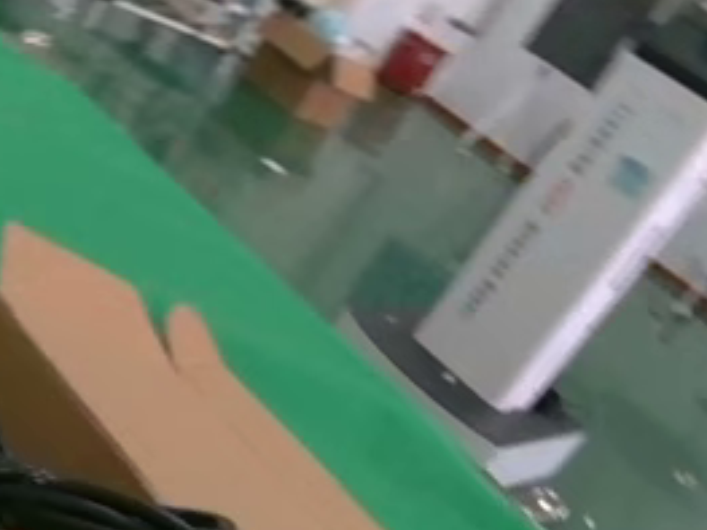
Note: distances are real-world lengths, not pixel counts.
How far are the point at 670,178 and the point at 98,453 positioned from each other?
2.10m

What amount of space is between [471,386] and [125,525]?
7.269ft

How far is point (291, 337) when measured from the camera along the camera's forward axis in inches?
29.82

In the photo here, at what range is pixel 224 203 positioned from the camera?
143.45 inches

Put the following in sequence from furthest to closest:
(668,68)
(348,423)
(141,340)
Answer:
(668,68), (348,423), (141,340)

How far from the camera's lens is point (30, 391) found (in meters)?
0.43

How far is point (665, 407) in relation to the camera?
15.113 feet

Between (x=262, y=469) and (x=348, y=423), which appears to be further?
(x=348, y=423)

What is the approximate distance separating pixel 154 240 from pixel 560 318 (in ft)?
5.87

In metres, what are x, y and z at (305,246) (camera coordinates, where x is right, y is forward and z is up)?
(-0.177, 3.705, 0.064)

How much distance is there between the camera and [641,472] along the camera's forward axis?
374.6 centimetres

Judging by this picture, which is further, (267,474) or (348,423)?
(348,423)

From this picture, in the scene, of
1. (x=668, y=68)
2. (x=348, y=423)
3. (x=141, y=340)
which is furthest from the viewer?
(x=668, y=68)

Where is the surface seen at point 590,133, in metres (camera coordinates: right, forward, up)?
(0.516, 2.419, 0.291)

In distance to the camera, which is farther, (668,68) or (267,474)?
(668,68)

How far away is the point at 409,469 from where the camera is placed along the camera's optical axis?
0.68m

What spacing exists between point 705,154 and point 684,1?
47.6 cm

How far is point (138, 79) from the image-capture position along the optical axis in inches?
170.13

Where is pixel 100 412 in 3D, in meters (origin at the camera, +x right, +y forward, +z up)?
(-0.104, 0.422, -0.061)

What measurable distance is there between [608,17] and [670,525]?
3690 millimetres

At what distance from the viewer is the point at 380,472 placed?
65.6 cm

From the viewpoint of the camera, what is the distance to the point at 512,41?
6952 millimetres

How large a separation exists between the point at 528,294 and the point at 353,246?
1.61 m
